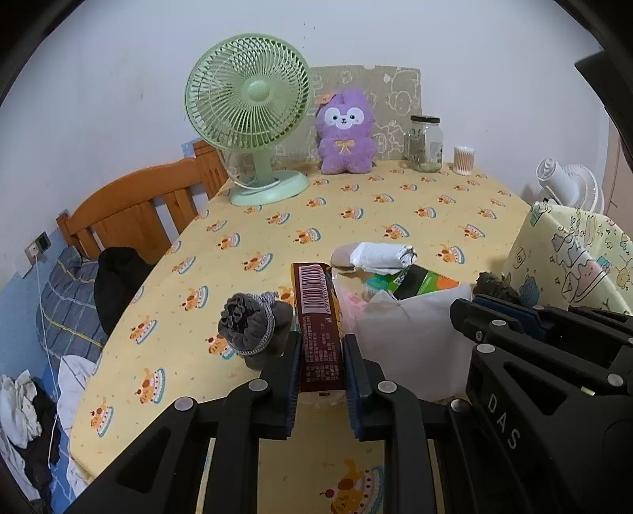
the brown snack packet grip opening ... 0.018 m.
the table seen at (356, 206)–the brown snack packet seen at (319, 328) distance ... 0.310 m.
the table distance from lens ... 0.383 m.
the brown snack packet vs the jar nearer camera ... The brown snack packet.
